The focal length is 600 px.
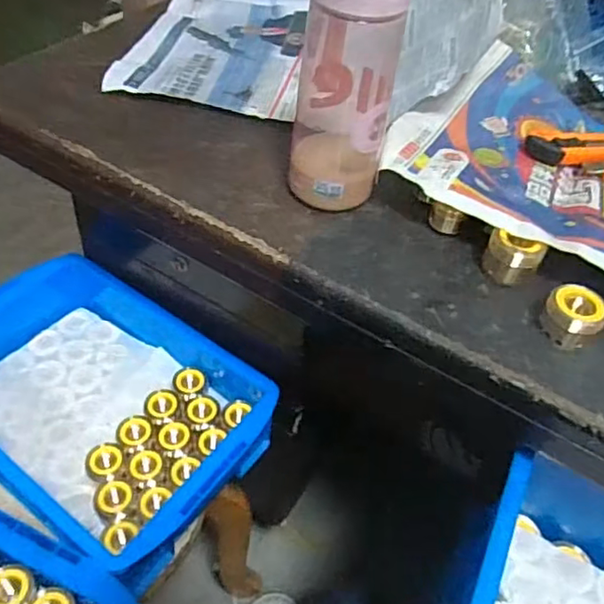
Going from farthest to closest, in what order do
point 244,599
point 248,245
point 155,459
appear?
1. point 244,599
2. point 155,459
3. point 248,245

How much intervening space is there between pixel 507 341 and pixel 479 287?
0.166 feet

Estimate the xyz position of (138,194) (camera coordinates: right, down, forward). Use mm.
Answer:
(-141, -93, 509)

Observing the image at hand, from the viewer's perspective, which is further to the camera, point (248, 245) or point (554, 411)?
point (248, 245)

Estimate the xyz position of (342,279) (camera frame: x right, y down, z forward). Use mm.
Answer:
(31, -17, 454)

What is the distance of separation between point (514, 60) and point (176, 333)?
19.23 inches

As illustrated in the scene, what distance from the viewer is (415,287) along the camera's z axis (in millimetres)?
452

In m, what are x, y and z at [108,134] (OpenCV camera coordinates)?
(-0.182, -0.158, 0.551)

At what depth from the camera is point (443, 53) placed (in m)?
0.598

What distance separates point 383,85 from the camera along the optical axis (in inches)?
18.72

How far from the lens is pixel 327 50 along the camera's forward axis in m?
0.473

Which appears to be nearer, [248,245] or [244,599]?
[248,245]

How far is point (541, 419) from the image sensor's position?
1.349 feet

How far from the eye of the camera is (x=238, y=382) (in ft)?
2.324

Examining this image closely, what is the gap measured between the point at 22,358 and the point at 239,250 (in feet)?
1.267

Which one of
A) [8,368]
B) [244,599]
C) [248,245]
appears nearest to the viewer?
[248,245]

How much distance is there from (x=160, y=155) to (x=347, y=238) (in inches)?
7.63

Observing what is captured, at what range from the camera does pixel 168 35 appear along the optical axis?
693mm

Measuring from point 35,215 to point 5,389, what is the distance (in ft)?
3.303

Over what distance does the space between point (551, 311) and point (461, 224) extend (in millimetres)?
105

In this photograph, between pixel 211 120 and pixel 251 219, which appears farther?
pixel 211 120

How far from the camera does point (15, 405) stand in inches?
26.69

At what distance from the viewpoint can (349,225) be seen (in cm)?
49.2
